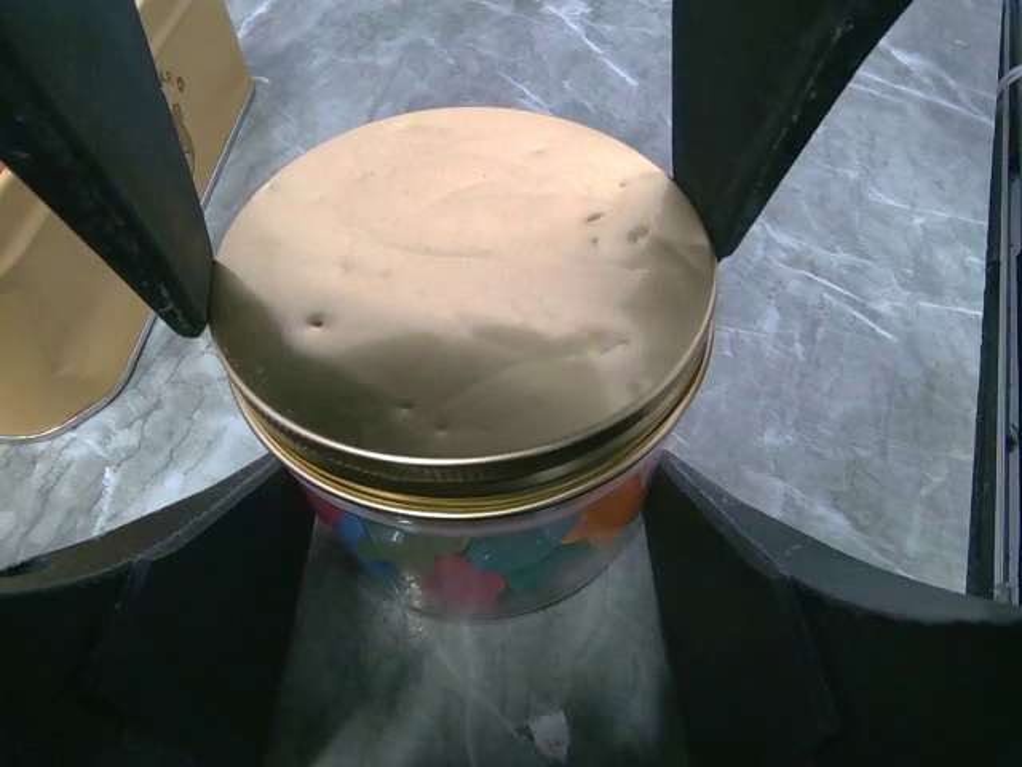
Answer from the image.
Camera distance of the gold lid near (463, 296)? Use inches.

Approx. 3.7 in.

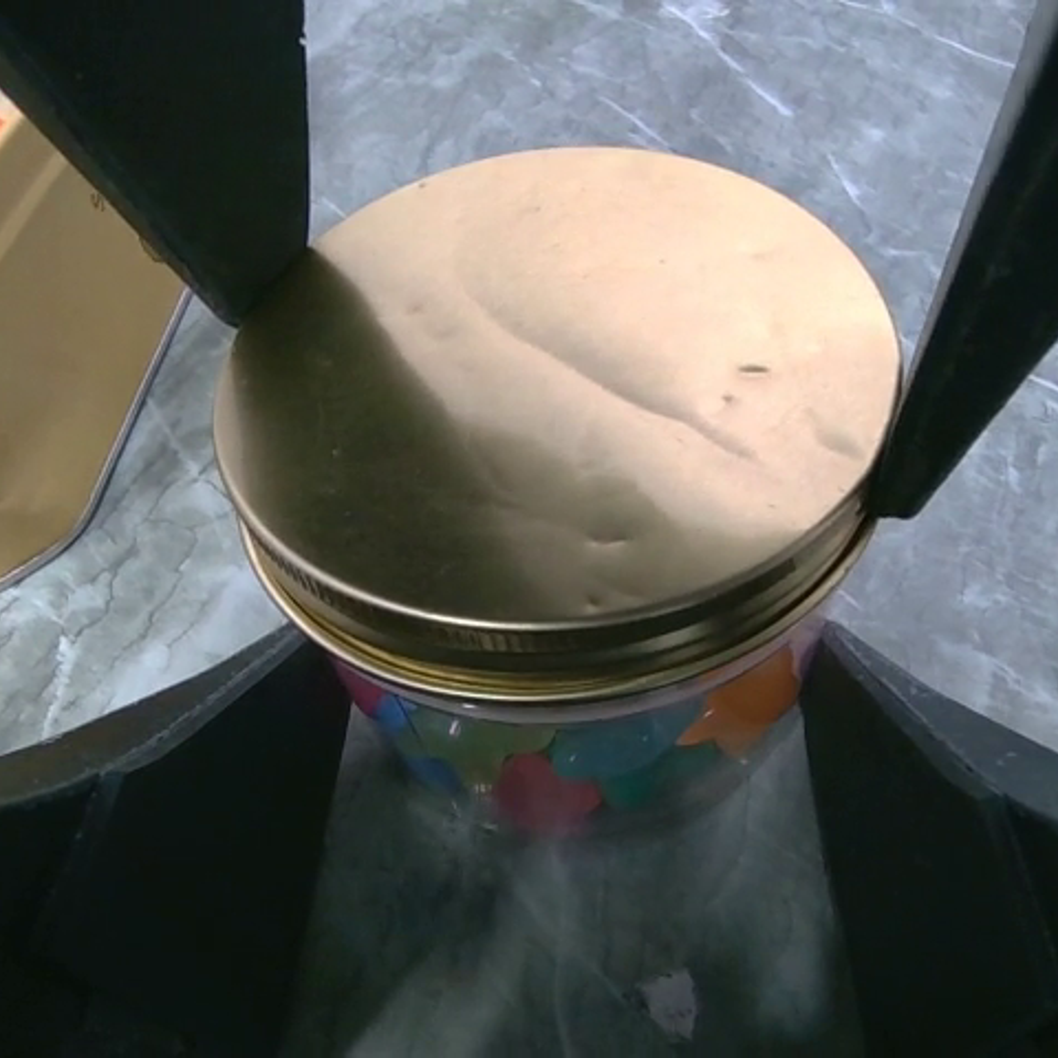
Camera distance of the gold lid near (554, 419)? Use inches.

Approx. 3.7 in.

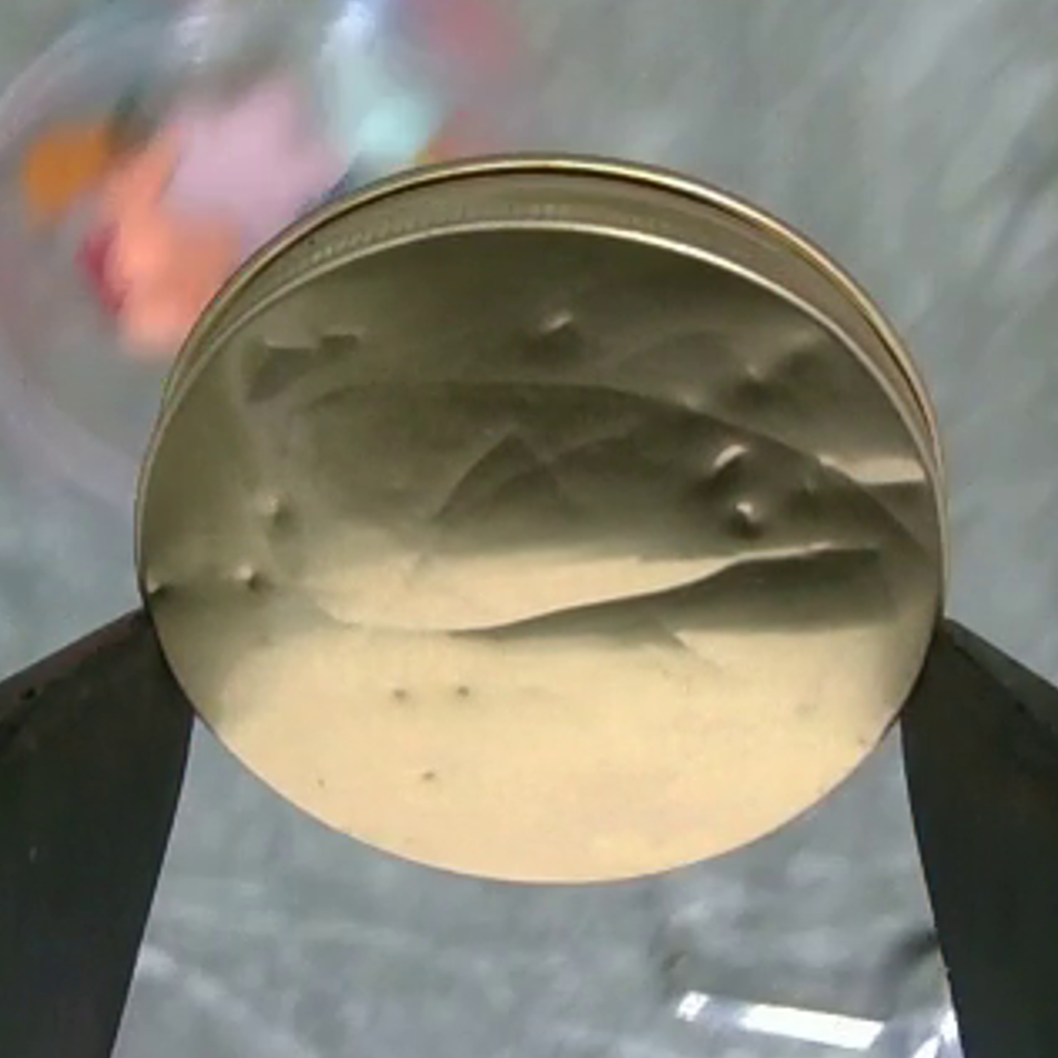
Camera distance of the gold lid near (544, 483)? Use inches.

Approx. 4.9 in.

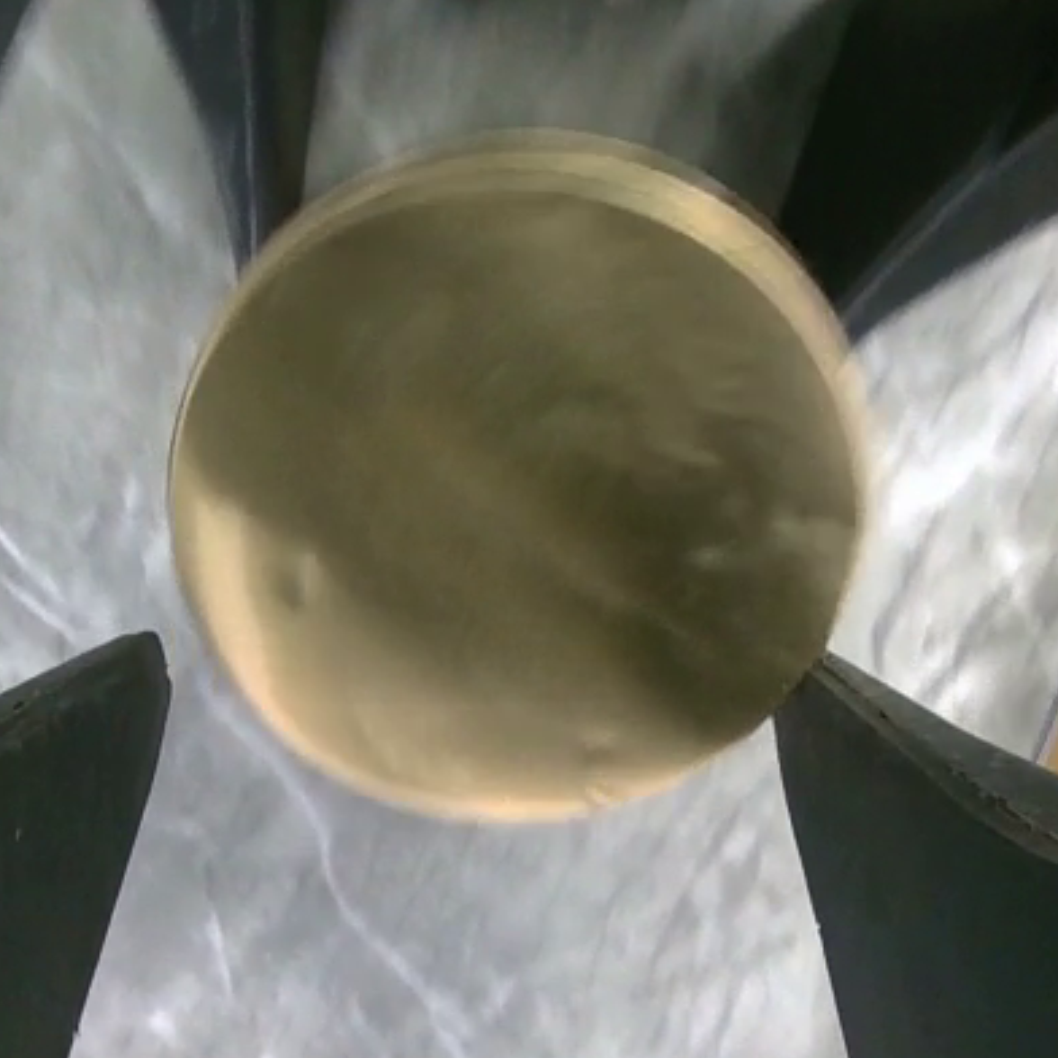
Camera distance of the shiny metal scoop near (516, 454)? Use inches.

Approx. 4.7 in.

